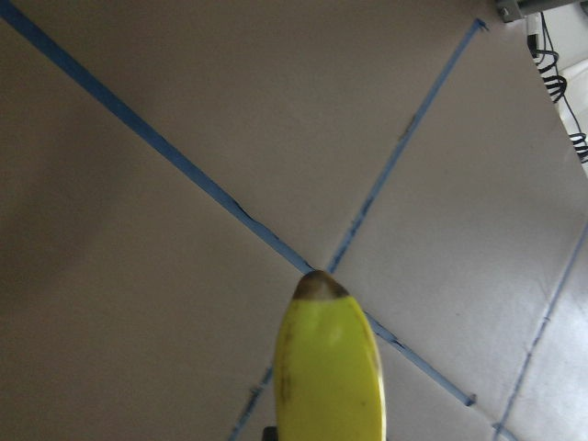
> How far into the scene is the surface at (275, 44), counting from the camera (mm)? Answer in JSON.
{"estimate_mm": 323}
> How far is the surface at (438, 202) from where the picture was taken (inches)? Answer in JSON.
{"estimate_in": 15.7}
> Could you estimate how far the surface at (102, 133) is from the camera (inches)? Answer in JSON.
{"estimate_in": 10.7}
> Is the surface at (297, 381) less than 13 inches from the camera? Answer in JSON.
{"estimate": true}
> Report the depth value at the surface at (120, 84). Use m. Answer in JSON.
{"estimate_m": 0.276}
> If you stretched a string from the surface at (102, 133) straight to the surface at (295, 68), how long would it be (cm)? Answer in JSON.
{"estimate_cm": 15.0}
